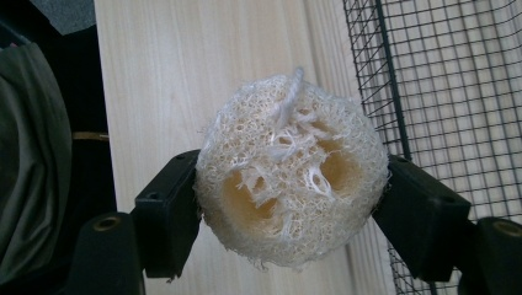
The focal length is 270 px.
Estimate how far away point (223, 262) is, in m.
0.24
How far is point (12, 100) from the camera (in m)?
0.32
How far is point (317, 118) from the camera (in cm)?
6.8
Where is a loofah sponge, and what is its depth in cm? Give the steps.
Position in the image: (292, 175)
Edge pixels: (210, 126), (366, 219)
Span in the image = sqrt((366 - 210)^2 + (219 - 126)^2) = 182 px
Physical span: about 5.0 cm
Distance from the camera = focal length * physical span / span in the image = 270 * 5.0 / 182 = 7.4 cm
